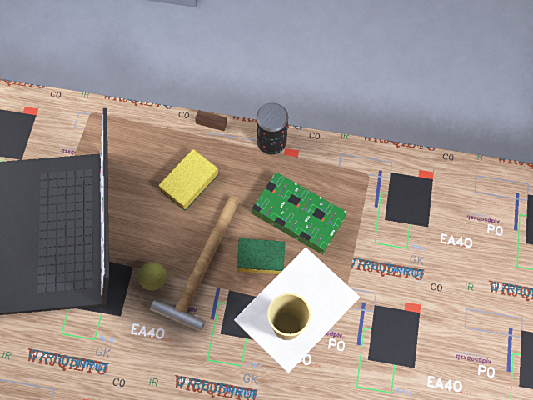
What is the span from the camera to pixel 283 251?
1437mm

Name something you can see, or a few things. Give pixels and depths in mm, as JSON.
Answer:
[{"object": "hammer", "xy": [197, 274], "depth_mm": 1427}, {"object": "can", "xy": [271, 128], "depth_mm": 1438}]

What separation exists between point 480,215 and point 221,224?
0.550 metres

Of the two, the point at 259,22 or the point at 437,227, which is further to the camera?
the point at 259,22

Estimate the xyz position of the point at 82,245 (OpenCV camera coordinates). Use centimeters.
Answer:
(-38.3, 9.4, 146.2)

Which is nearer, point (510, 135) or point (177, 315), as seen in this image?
point (177, 315)

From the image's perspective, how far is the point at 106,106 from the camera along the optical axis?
159.2cm

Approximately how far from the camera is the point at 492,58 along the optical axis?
2464 mm

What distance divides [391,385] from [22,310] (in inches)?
29.42

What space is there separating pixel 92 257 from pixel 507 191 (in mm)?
892

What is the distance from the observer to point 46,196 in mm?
1500

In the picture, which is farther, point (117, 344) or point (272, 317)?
point (117, 344)

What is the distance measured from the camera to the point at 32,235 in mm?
1469

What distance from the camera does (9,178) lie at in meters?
1.514

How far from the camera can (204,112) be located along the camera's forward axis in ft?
5.115

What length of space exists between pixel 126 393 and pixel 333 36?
156.1 cm

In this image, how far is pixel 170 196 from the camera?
1.487m

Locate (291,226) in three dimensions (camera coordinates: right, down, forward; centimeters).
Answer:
(5.2, 5.4, 145.2)
